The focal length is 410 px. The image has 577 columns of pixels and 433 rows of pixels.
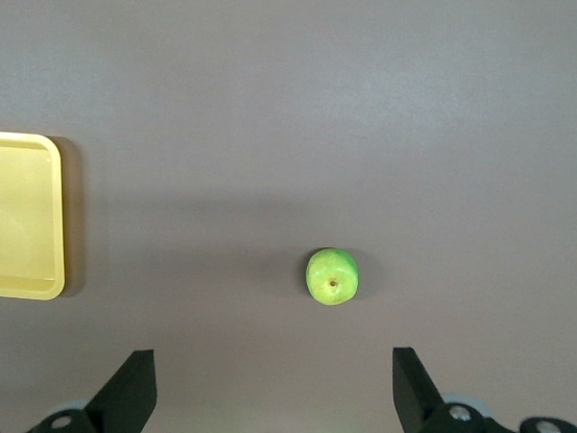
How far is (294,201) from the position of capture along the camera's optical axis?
62.7 centimetres

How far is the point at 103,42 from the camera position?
606mm

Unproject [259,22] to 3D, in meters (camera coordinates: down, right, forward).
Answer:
(-0.283, -0.042, 0.583)

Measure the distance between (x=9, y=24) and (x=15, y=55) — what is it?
0.045m

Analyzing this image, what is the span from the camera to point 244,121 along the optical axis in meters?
0.611

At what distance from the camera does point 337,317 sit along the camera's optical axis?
2.153ft

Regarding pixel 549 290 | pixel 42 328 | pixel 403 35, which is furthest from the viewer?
pixel 42 328

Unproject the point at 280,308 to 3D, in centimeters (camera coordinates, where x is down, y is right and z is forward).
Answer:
(14.9, -1.3, 66.1)

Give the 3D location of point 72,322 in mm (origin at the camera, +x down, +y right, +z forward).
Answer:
(181, -368, 698)

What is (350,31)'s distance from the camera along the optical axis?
0.574 m

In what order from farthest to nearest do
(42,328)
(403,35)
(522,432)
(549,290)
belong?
(42,328), (549,290), (403,35), (522,432)

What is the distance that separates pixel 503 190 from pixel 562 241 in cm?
12.4

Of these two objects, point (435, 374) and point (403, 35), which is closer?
point (403, 35)

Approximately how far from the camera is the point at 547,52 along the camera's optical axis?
1.823ft

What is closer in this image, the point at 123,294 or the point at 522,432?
the point at 522,432

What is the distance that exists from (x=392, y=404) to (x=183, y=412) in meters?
0.362

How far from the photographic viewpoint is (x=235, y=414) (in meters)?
0.705

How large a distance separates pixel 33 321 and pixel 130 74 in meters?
0.452

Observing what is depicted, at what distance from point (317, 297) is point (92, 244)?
37.9cm

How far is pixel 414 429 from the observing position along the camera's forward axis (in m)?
0.121

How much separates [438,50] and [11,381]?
898 mm

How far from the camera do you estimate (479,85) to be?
57.2cm
